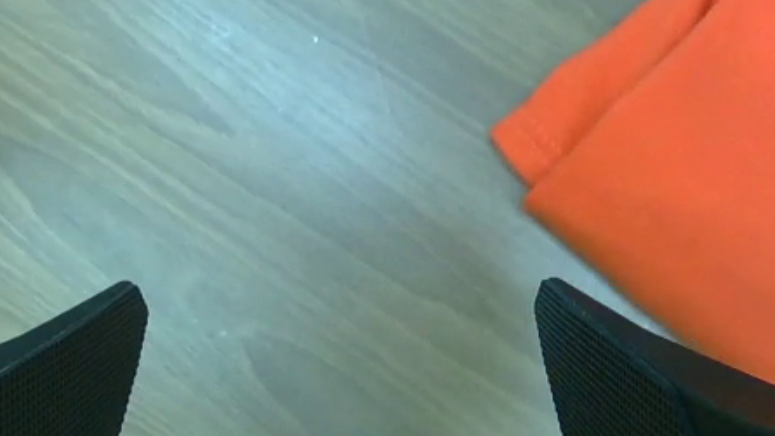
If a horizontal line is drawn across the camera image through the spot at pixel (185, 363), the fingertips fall above it.
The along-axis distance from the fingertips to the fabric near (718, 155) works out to 7.9cm.
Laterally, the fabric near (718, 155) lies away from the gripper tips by 12.5cm right.
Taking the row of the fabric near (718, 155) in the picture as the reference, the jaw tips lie below it.
